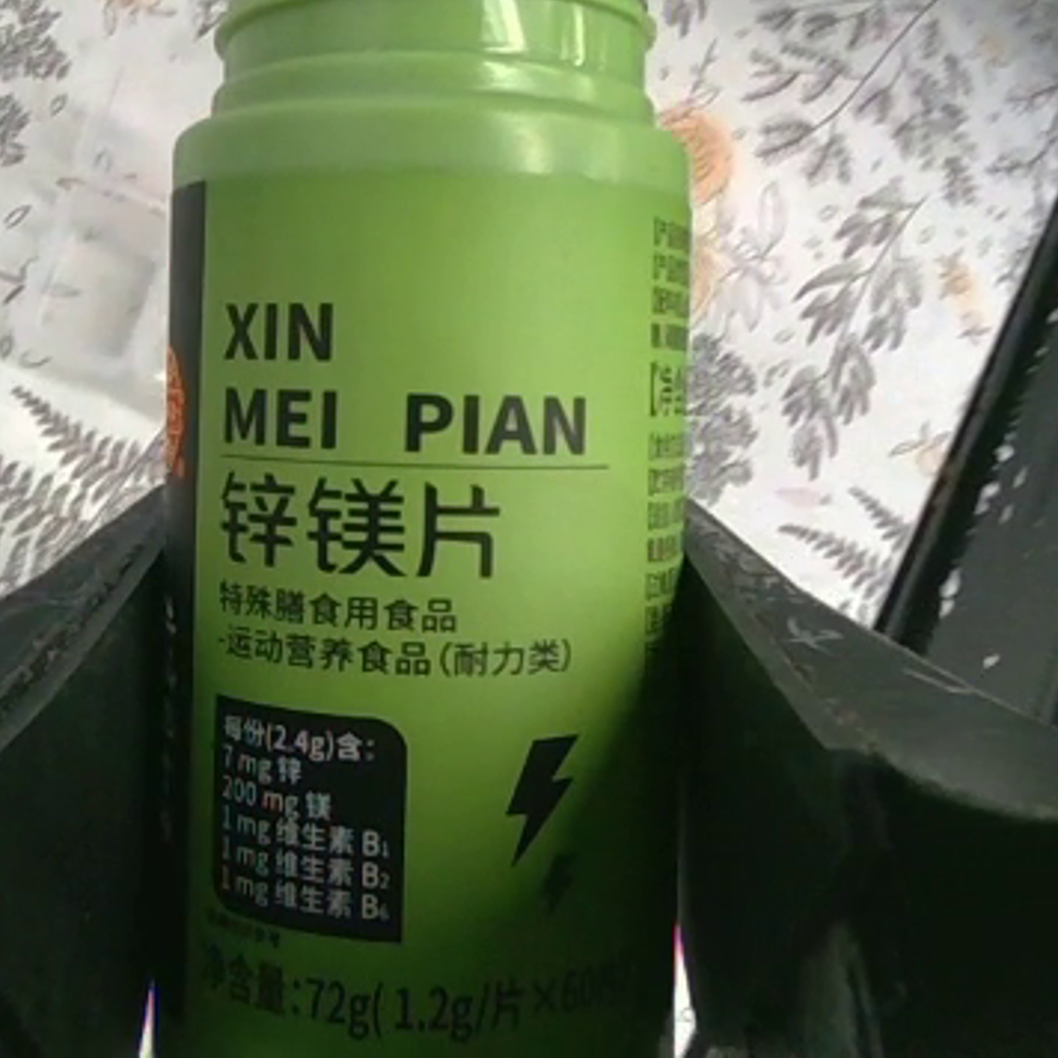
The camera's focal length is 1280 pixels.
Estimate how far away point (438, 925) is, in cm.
9.9
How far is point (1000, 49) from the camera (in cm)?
44.8
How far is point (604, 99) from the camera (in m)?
0.108
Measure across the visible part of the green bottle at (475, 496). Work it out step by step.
Real span ≈ 4.4 cm
Endpoints: (169, 490), (680, 501)
Span in the image = √((680 − 169)² + (501 − 490)²) = 511 px
